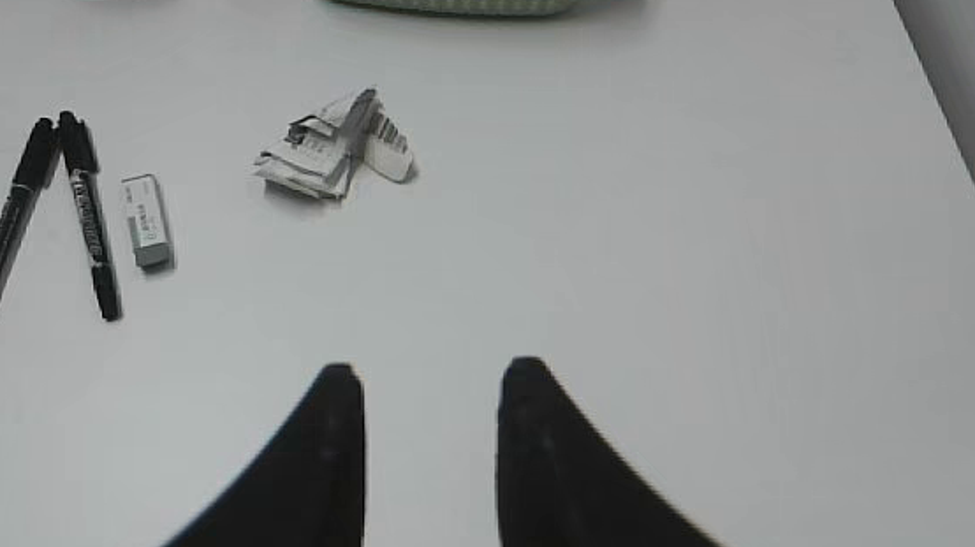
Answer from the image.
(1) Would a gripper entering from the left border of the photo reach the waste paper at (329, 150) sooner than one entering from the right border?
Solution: yes
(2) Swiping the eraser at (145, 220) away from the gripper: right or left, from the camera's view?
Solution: left
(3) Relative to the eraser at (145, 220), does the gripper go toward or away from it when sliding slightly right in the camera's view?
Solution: away from
